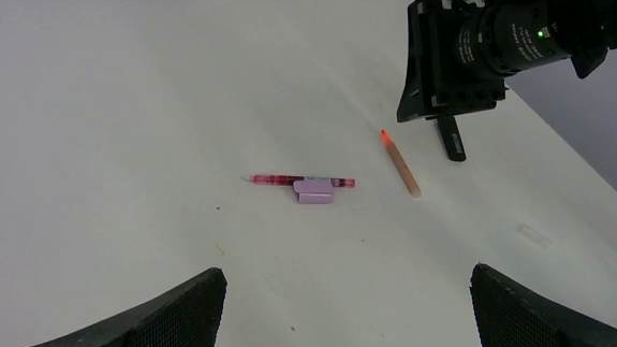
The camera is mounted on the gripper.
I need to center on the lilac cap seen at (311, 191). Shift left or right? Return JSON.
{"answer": "left"}

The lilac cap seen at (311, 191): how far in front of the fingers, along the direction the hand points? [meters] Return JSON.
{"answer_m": 0.220}

